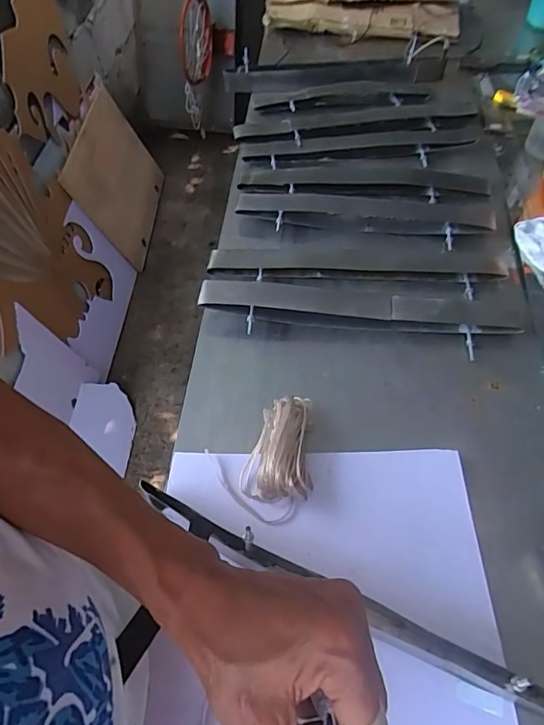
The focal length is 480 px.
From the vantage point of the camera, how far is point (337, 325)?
643 mm

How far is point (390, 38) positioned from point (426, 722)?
4.333ft

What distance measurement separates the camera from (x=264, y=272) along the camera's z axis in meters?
0.704

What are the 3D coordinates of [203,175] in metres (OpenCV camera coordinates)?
(-0.310, -0.848, 2.174)

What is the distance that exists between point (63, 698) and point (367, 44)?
1.338 metres

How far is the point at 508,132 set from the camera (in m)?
0.904

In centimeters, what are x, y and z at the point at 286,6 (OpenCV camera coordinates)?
(3.8, -90.3, 121.5)

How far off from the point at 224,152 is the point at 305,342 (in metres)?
1.872

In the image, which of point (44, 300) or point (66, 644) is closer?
point (66, 644)

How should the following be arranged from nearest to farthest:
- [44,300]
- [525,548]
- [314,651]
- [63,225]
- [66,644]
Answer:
1. [314,651]
2. [66,644]
3. [525,548]
4. [44,300]
5. [63,225]

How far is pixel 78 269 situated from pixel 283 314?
1.117m

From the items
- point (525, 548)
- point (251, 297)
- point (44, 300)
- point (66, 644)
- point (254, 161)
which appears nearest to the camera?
point (66, 644)

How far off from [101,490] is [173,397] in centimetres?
121.2

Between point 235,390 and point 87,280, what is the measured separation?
1.142m

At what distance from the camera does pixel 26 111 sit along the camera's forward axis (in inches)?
55.22

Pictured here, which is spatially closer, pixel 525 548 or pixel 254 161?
pixel 525 548

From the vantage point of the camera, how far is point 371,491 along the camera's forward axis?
521mm

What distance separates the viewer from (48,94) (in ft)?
4.974

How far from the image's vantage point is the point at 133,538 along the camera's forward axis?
266mm

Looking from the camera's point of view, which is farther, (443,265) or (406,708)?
(443,265)

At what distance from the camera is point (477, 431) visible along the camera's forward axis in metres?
0.564

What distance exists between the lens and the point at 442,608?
1.508 ft

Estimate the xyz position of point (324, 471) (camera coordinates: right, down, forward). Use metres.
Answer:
(0.057, 0.119, 0.529)
